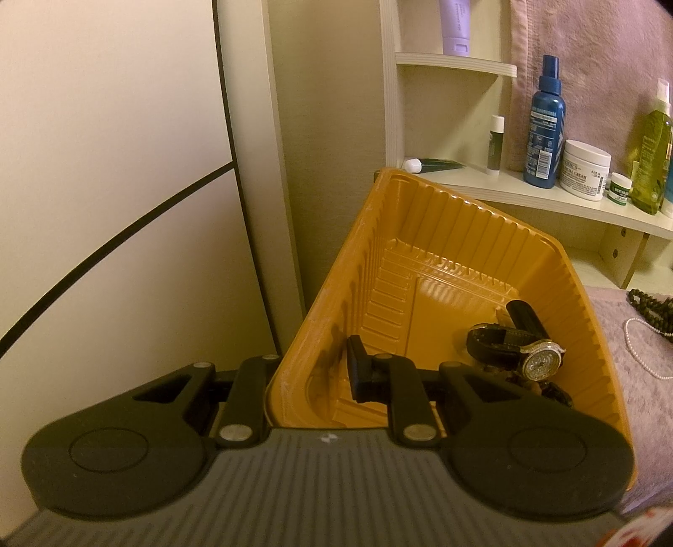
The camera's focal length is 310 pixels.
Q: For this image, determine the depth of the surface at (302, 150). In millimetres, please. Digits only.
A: 424
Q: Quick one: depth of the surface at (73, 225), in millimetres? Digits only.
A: 197
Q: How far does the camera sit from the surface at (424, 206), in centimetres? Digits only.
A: 28.8
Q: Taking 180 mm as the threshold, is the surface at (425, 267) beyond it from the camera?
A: yes
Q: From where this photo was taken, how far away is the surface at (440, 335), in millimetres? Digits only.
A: 223
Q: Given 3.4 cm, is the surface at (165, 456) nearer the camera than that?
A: no
